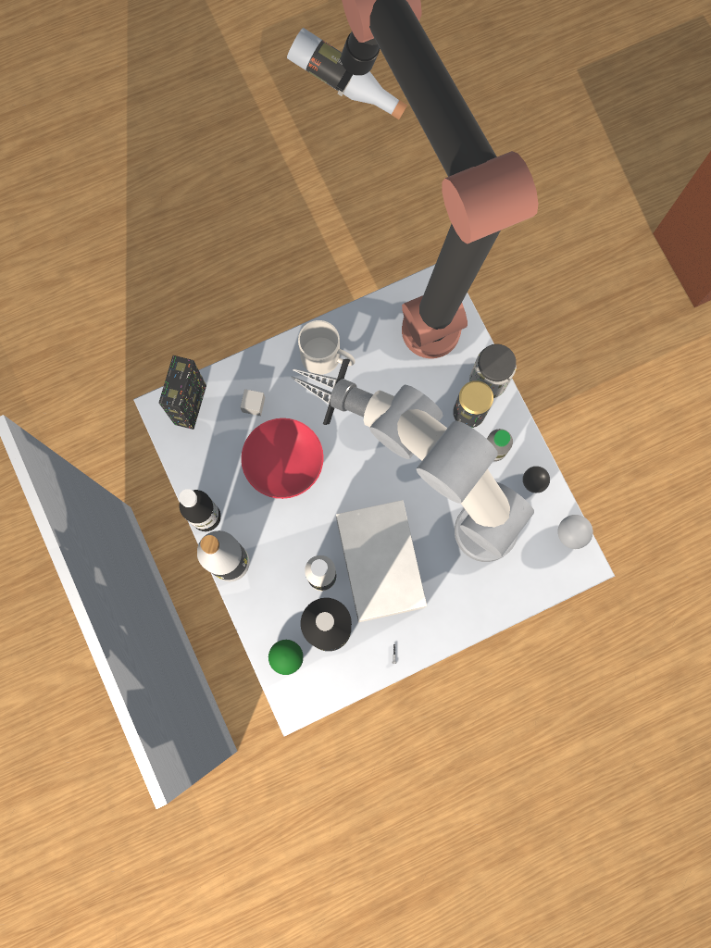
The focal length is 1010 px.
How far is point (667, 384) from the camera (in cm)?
299.4
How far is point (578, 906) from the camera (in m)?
2.718
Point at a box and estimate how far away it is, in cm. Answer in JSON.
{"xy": [380, 561], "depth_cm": 190.2}
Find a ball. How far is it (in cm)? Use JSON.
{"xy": [536, 480], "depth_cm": 196.3}
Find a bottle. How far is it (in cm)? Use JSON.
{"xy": [334, 70], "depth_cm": 181.9}
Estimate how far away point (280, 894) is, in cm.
272.0
